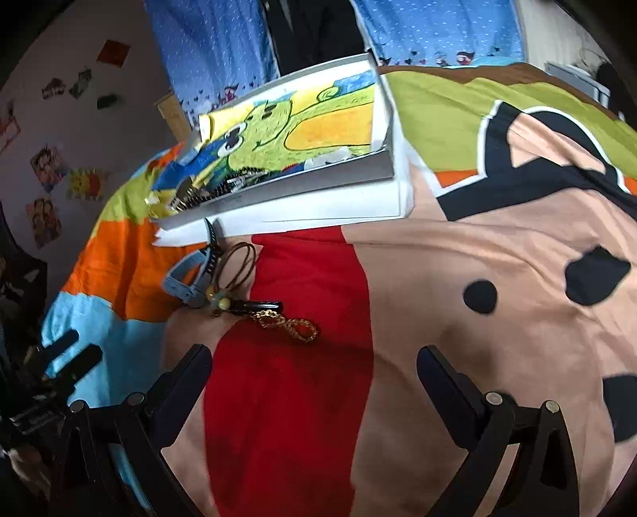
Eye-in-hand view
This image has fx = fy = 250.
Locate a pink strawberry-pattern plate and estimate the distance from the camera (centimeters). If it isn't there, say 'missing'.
missing

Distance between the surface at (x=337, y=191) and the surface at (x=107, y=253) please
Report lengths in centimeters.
~45.3 centimeters

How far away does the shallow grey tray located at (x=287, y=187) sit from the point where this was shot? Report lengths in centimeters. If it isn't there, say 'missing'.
~22.3 centimeters

